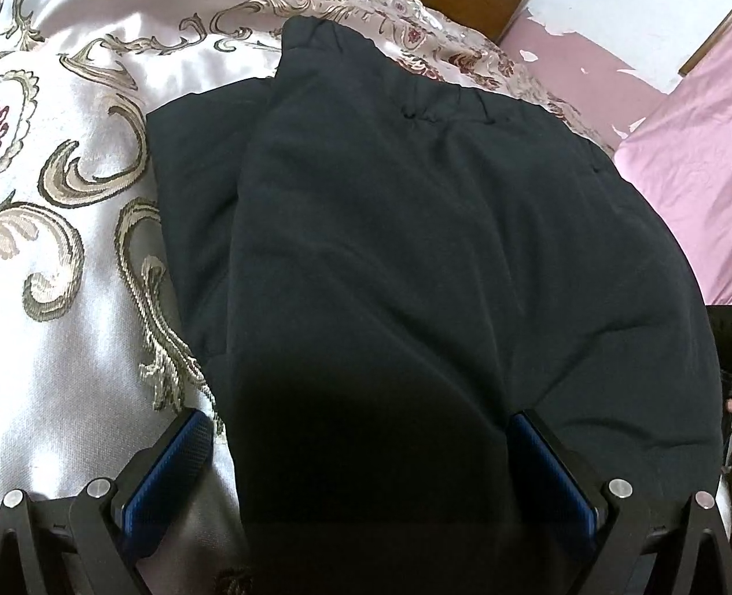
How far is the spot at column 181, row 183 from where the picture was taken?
109 millimetres

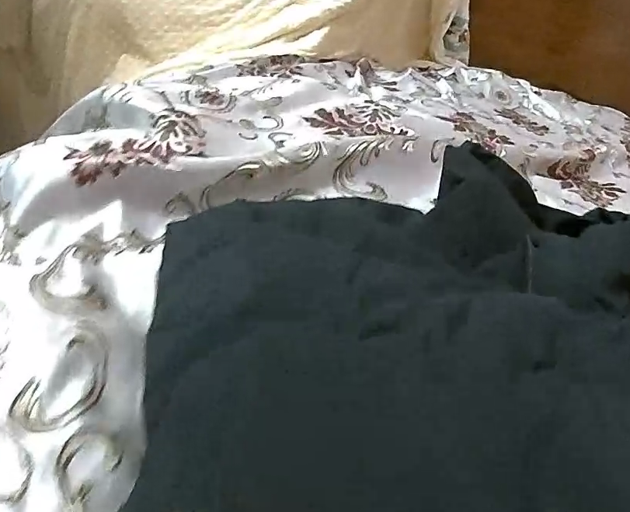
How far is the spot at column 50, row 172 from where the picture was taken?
340 millimetres

